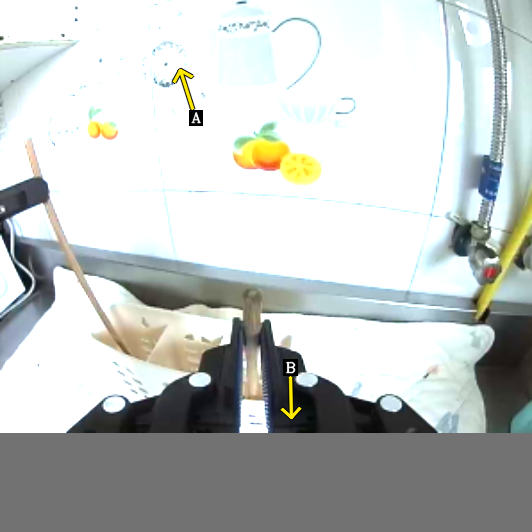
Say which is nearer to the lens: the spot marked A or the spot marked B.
The spot marked B is closer.
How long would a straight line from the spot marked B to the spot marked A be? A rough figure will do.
Straight line: 33 cm.
